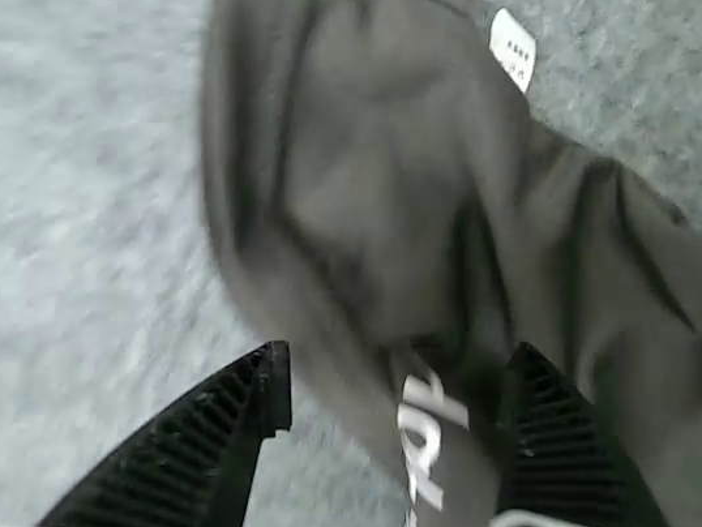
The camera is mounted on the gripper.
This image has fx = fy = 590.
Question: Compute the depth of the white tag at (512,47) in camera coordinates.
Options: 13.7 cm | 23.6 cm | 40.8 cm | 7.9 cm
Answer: 13.7 cm

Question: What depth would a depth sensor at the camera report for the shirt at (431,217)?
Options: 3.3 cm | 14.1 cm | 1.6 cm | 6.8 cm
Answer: 14.1 cm

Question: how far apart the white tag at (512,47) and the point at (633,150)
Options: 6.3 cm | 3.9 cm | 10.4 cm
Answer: 3.9 cm

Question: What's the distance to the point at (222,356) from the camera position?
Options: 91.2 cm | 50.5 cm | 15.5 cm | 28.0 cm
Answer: 15.5 cm

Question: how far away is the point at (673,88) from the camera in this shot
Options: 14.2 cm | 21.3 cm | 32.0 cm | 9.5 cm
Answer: 14.2 cm

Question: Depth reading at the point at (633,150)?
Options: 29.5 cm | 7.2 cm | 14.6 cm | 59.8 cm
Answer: 14.6 cm

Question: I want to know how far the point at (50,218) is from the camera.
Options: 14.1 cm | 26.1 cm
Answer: 14.1 cm

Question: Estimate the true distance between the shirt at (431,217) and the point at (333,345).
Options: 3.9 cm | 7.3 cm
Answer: 3.9 cm

